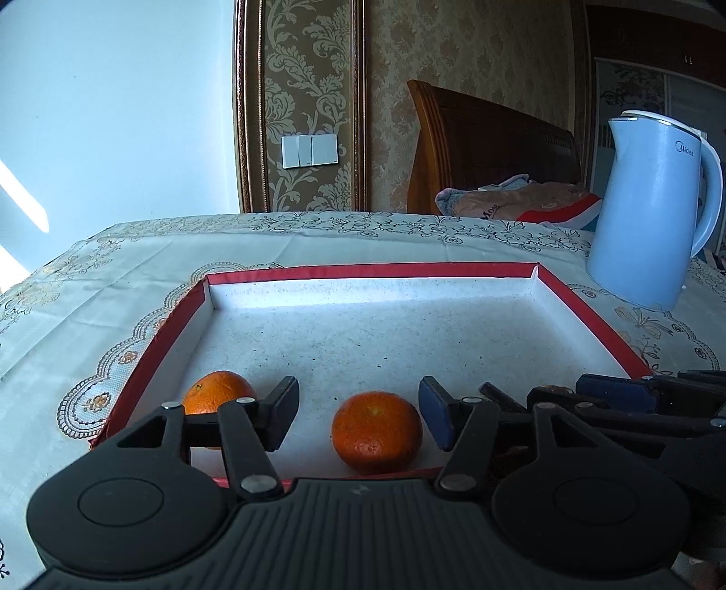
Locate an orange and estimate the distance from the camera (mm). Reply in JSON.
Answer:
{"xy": [377, 431], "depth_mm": 147}

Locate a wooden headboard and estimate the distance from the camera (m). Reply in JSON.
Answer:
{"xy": [490, 145], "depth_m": 1.289}

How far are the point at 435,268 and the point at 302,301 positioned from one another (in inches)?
4.74

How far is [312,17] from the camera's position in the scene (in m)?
0.699

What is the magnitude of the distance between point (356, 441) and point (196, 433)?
0.080 m

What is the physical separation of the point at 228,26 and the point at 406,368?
2.979 feet

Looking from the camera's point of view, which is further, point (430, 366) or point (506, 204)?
point (506, 204)

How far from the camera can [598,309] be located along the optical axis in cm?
29.3

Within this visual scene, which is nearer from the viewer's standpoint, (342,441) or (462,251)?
(342,441)

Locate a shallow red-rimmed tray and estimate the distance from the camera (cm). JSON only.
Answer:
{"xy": [372, 271], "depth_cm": 29.3}

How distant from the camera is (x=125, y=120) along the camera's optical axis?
59.7 centimetres

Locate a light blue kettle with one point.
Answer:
(654, 213)

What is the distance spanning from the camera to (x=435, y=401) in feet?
0.400

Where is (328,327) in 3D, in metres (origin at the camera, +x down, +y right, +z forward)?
(0.021, -0.025, 0.268)

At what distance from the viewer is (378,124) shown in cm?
104.1

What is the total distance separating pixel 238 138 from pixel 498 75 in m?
1.372

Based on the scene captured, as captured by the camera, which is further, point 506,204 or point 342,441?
point 506,204

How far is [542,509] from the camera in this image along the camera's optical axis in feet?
0.155

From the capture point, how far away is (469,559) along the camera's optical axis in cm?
4.0

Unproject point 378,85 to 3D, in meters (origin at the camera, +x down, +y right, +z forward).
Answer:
(-0.729, 0.063, 0.978)

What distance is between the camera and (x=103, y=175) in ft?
2.052
